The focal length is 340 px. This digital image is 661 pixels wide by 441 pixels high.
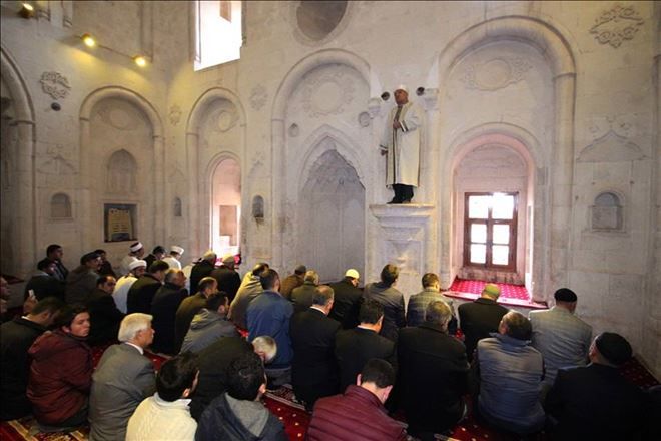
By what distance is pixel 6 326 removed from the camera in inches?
115

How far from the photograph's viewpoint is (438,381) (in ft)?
8.30

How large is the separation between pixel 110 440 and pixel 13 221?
6.71 metres

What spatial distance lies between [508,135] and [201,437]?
582 cm

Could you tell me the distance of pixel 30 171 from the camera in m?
6.88

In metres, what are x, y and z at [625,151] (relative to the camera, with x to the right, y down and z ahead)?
(4.04, -0.94, 4.68)

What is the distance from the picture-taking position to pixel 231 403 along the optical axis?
68.6 inches

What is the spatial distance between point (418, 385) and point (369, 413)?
101 centimetres

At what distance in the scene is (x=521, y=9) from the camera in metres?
5.20

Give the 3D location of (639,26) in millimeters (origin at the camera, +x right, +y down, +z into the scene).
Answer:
(4169, -2615, 4609)

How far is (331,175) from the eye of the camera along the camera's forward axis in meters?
7.94

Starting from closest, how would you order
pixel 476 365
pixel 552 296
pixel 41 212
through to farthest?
pixel 476 365 < pixel 552 296 < pixel 41 212

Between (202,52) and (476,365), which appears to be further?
(202,52)

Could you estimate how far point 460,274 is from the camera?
7098 millimetres

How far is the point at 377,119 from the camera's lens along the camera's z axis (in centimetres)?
622

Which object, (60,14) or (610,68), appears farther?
(60,14)

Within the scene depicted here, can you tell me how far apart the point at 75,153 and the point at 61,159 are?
0.30 m

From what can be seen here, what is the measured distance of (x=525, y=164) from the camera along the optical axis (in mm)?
6551

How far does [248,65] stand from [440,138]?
15.4 ft

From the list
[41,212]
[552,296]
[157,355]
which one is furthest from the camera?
[41,212]

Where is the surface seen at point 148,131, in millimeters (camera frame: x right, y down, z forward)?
(-4810, -2345, 9039)

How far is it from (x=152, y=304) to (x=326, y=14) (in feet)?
22.8

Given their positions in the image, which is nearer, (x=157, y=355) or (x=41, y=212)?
(x=157, y=355)
